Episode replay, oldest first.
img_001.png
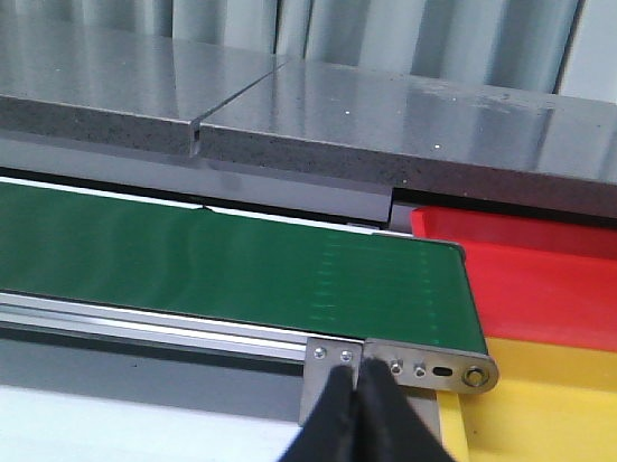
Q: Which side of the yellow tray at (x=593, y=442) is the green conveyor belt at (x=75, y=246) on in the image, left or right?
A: left
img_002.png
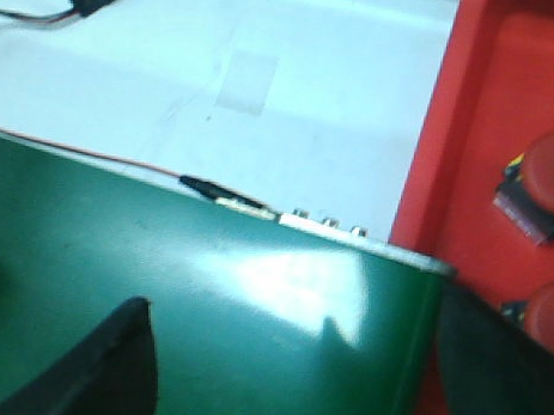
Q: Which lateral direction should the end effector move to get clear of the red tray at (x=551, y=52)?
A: left
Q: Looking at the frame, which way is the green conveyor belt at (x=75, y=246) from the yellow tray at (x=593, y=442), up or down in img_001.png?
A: up
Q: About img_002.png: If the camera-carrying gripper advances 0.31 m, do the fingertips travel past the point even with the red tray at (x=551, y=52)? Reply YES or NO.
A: YES
